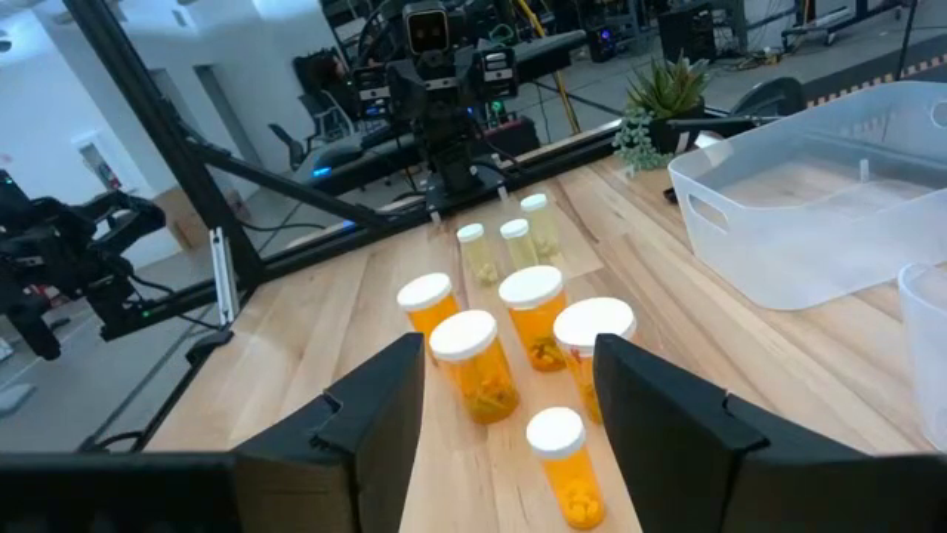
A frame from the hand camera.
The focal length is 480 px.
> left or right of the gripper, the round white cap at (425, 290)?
left
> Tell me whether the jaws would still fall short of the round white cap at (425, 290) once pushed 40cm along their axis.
no
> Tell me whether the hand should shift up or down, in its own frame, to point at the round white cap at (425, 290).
down
